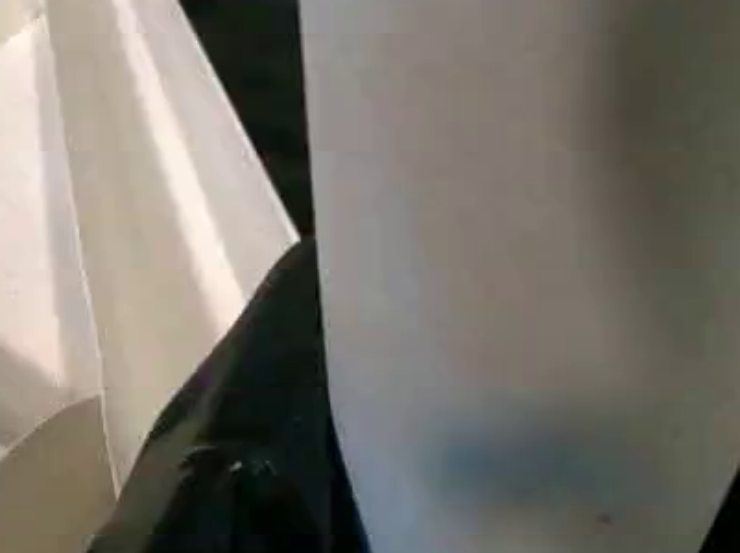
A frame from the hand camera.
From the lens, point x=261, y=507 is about 67 millimetres away.
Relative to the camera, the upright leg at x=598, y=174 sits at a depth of 45 millimetres.
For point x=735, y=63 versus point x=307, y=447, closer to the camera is point x=735, y=63.
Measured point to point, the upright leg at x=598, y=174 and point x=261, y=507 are 42 millimetres apart.
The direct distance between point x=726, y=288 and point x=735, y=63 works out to 18 millimetres.
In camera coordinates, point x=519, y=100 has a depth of 43 millimetres.
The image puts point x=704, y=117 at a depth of 42 millimetres.
